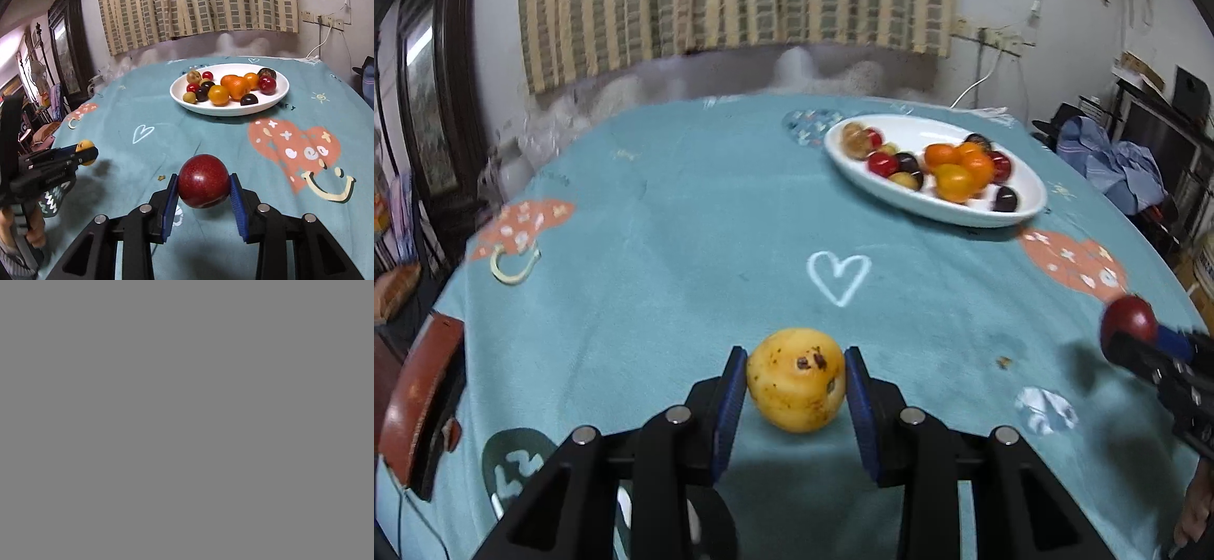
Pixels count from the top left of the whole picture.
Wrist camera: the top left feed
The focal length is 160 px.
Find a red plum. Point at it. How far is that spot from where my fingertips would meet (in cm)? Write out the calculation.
Where the fingertips would meet: pixel (207, 181), depth ~ 12.9 cm
Red plum: pixel (203, 180), depth ~ 10.2 cm
Forward = object depth - fingertip depth = 10.2 - 12.9 = -2.7 cm
Right of the fingertips ~ -0.3 cm
Down from the fingertips ~ -0.8 cm
Distance = sqrt(forward**2 + right**2 + down**2) = sqrt((-2.7)**2 + (-0.3)**2 + (-0.8)**2) = 2.8 cm
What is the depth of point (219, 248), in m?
0.118
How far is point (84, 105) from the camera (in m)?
0.458
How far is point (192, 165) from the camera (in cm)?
11.0
